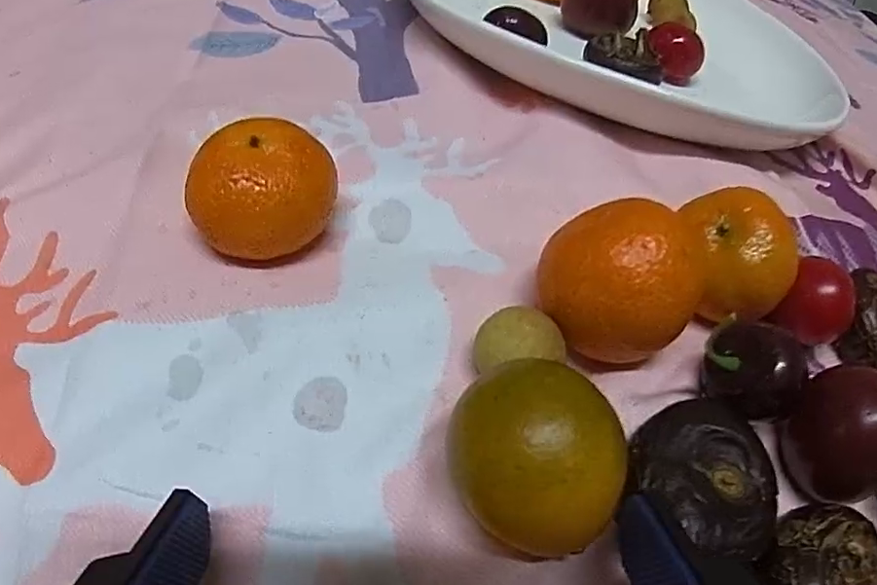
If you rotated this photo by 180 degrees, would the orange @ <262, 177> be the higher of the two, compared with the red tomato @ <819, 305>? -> no
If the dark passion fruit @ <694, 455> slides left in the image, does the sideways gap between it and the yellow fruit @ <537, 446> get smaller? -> yes
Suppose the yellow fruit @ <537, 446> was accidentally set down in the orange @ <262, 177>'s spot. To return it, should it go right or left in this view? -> right
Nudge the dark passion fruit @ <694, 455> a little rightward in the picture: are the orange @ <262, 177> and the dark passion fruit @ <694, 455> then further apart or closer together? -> further apart
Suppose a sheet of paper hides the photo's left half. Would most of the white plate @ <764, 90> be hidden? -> no
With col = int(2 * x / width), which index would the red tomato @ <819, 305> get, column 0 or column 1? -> column 1
